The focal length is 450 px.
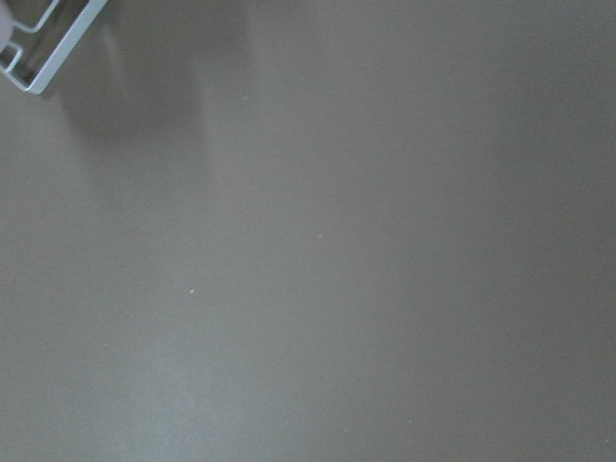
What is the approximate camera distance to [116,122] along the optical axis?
1.212 feet

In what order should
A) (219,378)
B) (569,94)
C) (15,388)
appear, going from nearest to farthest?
(569,94) → (219,378) → (15,388)

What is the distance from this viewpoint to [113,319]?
1.258 ft

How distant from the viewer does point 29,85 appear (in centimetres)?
37.6

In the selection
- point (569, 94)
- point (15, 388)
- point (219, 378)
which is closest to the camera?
point (569, 94)

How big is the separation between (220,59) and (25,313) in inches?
11.01

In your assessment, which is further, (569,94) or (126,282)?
(126,282)

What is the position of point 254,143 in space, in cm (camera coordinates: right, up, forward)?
(-4.3, 7.1, 35.4)

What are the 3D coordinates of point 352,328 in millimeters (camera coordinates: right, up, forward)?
(35, -75, 354)

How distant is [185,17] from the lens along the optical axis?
0.355 meters

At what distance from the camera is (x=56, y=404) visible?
0.398 metres

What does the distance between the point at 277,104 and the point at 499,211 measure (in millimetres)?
186

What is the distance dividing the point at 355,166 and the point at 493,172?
10.1 cm

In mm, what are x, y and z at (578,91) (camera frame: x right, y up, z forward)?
(192, 101, 317)

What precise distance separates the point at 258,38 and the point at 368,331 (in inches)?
9.60

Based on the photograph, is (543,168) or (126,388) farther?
(126,388)

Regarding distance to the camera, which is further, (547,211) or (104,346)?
(104,346)

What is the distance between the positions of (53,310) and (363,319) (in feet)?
0.883

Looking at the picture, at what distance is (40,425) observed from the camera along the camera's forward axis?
0.402 m

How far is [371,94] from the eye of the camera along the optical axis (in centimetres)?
33.9

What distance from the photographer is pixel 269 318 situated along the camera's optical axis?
36.3 centimetres

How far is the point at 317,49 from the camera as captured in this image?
1.121 ft

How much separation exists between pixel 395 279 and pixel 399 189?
0.229ft
